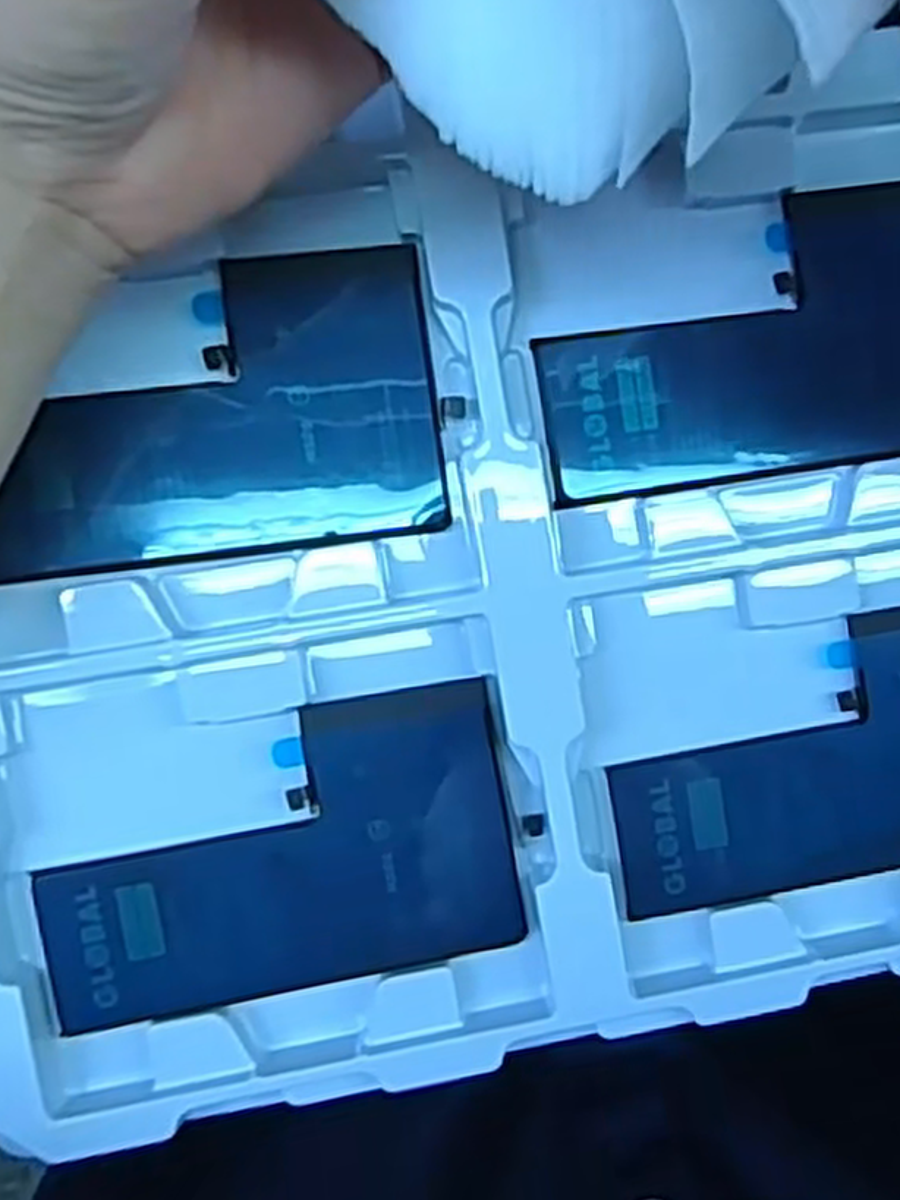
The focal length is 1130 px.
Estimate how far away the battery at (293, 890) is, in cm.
26.3
